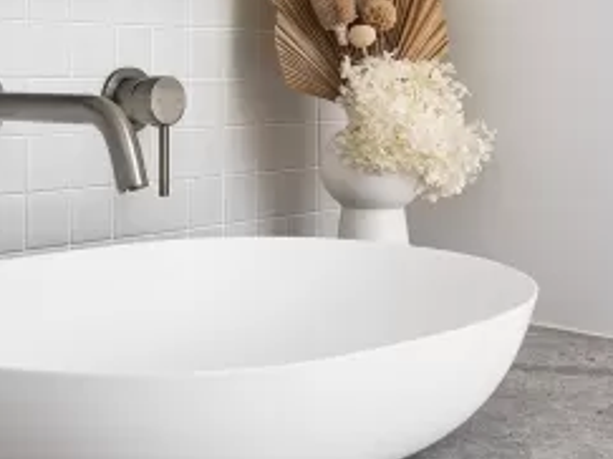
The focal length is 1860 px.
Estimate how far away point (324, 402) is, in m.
1.35
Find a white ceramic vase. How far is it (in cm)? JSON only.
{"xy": [367, 200], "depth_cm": 198.4}
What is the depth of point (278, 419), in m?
1.34
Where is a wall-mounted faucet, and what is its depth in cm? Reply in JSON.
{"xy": [76, 109], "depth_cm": 170.8}
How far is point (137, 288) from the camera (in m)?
1.73
